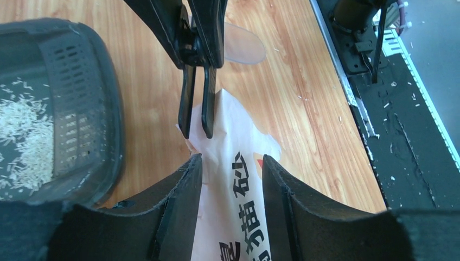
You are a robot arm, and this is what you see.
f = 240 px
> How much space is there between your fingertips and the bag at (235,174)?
10 mm
